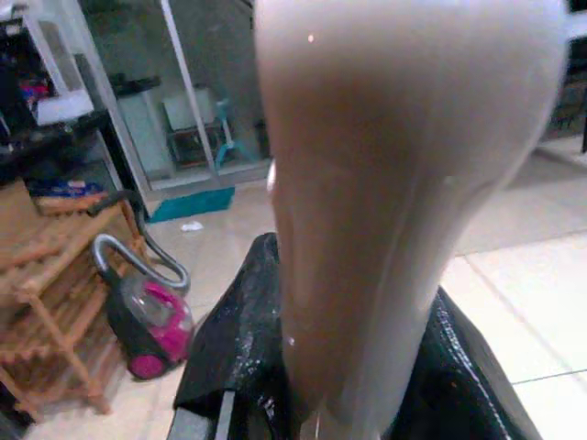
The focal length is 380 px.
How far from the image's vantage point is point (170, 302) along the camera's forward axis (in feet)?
3.630

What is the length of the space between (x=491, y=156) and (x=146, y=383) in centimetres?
123.7

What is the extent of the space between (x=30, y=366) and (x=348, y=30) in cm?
130.8

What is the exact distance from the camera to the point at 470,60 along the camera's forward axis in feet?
0.138

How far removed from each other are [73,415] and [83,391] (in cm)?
6.3

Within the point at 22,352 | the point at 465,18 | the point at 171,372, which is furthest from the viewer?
the point at 171,372

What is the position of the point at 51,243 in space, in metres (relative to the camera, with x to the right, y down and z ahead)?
(-0.679, 0.067, 1.029)

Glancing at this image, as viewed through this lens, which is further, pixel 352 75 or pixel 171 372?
pixel 171 372

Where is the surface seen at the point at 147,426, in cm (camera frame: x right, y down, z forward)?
(-38.7, 53.8, 96.0)

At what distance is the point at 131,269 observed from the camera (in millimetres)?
1239

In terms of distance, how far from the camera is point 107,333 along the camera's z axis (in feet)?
3.708

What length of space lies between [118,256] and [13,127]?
532 millimetres

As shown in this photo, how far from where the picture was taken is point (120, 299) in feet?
3.375

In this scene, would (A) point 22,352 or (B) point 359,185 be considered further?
(A) point 22,352

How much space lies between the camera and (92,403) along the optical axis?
1.052 m

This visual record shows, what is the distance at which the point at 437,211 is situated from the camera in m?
0.048

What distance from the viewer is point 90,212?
44.33 inches

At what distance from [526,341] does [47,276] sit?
1223 mm

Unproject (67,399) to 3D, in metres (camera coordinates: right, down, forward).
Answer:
(-0.669, 0.526, 1.083)

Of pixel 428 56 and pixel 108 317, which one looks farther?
pixel 108 317

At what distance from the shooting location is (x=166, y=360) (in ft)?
3.527

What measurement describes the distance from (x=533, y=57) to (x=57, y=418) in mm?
1336

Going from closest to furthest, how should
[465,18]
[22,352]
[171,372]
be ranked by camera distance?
[465,18]
[22,352]
[171,372]
